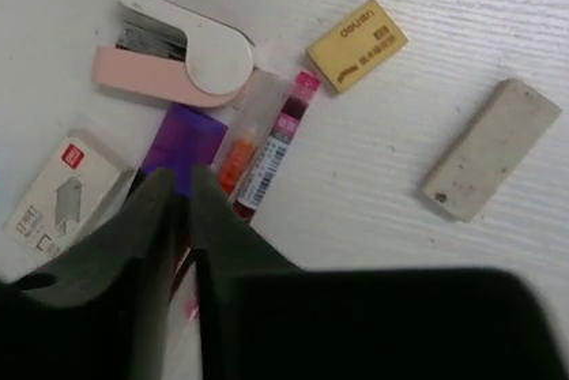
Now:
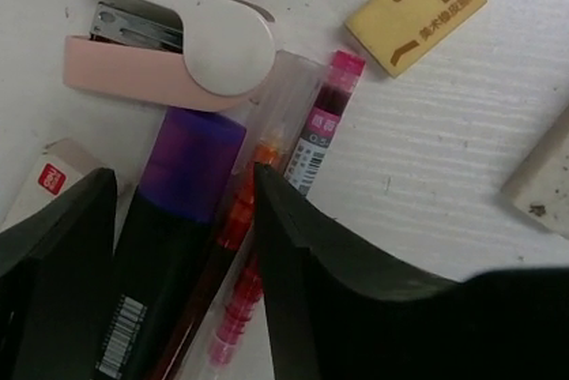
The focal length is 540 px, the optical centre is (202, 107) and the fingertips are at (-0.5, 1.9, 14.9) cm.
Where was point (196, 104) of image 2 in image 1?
[193, 100]
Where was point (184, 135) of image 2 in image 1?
[180, 127]
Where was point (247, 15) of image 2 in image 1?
[234, 37]
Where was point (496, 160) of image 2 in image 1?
[414, 162]
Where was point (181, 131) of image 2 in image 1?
[179, 124]
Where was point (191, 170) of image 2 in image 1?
[183, 155]
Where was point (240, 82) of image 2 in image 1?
[226, 85]
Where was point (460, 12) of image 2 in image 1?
[388, 48]
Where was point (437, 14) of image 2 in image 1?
[372, 47]
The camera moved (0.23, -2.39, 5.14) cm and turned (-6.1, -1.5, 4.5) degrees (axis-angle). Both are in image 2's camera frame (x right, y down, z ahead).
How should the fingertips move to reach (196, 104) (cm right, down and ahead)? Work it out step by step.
In image 1: (193, 100)
Lens distortion: small
With the camera's turn undone = (193, 100) rotated by (6.1, 1.5, -4.5) degrees = (204, 42)
Disparity in y = 42 − 104 = -62 px
Pixels from centre = 42 − 107 = -65 px
Depth = (focal length × move down − pixels from centre × move ahead) / disparity = (540 × (-2.39) − (-65) × 5.14) / (-62) = (-1290.6 − (-334.1)) / (-62) = -956.5 / (-62) = 15.4 cm
Right of the camera = (x − centre x) × depth / focal length = (196 − 202) × 15.4 / 540 = -0.2 cm
Down from the camera = (y − centre y) × depth / focal length = (104 − 107) × 15.4 / 540 = -0.1 cm
From the fingertips = (right, down, depth) − fingertips = (-0.2, -0.1, 15.4) − (-0.5, 1.9, 14.9) = (0.3, -2.0, 0.5) cm
Would the fingertips close on that exact spot? no
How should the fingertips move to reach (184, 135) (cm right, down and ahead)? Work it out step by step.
In image 1: (180, 127)
Lens distortion: small
With the camera's turn undone = (180, 127) rotated by (6.1, 1.5, -4.5) degrees = (194, 71)
Disparity in y = 71 − 135 = -64 px
Pixels from centre = 71 − 107 = -36 px
Depth = (focal length × move down − pixels from centre × move ahead) / disparity = (540 × (-2.39) − (-36) × 5.14) / (-64) = (-1290.6 − (-185.04)) / (-64) = -1105.56 / (-64) = 17.3 cm
Right of the camera = (x − centre x) × depth / focal length = (184 − 202) × 17.3 / 540 = -0.6 cm
Down from the camera = (y − centre y) × depth / focal length = (135 − 107) × 17.3 / 540 = 0.9 cm
From the fingertips = (right, down, depth) − fingertips = (-0.6, 0.9, 17.3) − (-0.5, 1.9, 14.9) = (-0.1, -1.0, 2.4) cm
Would the fingertips close on that exact spot? no
